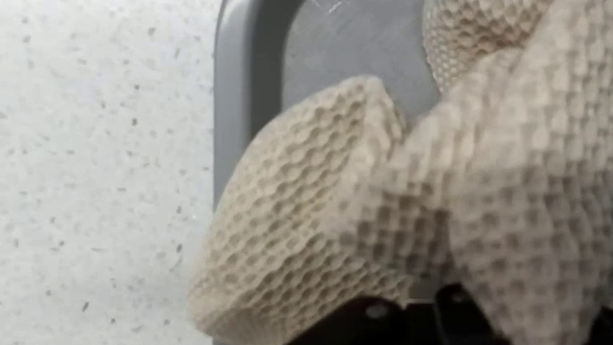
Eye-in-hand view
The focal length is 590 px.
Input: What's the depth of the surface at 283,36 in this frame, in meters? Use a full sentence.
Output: The distance between the lens and the surface at 283,36 is 0.205 meters.
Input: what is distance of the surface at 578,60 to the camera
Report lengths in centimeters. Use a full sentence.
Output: The z-distance from the camera to the surface at 578,60 is 12.2 centimeters.
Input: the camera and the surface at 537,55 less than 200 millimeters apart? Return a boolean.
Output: true
